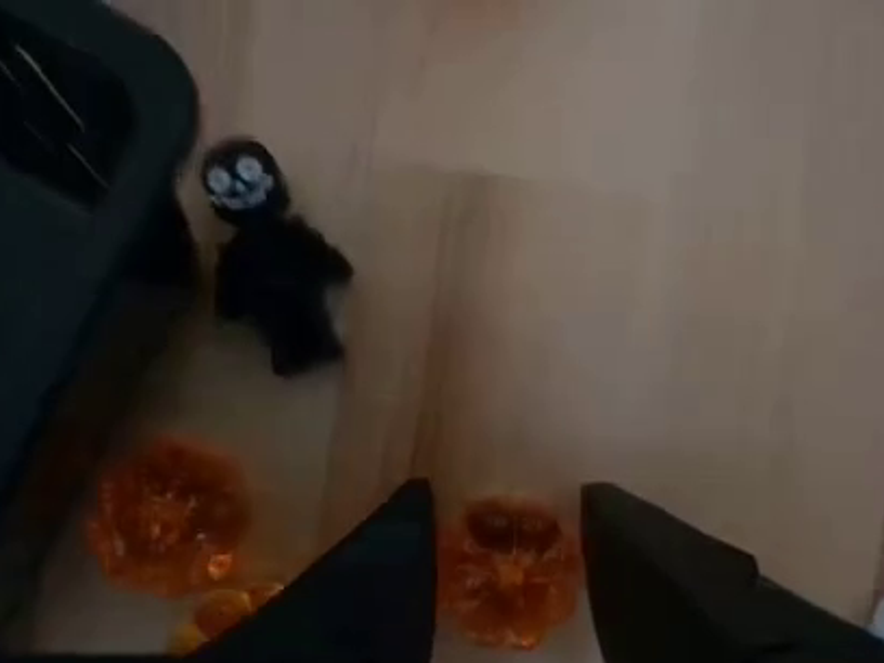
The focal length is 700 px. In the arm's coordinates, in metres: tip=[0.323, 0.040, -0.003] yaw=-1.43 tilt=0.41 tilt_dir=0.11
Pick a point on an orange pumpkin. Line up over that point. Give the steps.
Orange pumpkin: pixel (508, 575)
Going straight down, the gripper lands at: (525, 517)
Offset right in the image ≈ -0.002 m
Offset up in the image ≈ -0.010 m
Image right, in the arm's axes = (cos(yaw), sin(yaw)) = (cos(-1.43), sin(-1.43)) = (0.140, -0.990)
Image up, in the arm's axes = (-sin(yaw), cos(yaw)) = (0.990, 0.140)
Move = offset right · image right + offset up · image up = -0.002 · (0.140, -0.990) + (-0.010) · (0.990, 0.140) = (-0.010, 0.001) m
Target = tip + move = (0.323, 0.040) + (-0.010, 0.001) = (0.313, 0.041) m
Length of the move = √((-0.010)² + 0.001²) = 0.010 m
Lined up already (within 0.02 m)? 0.010 < 0.02, so yes
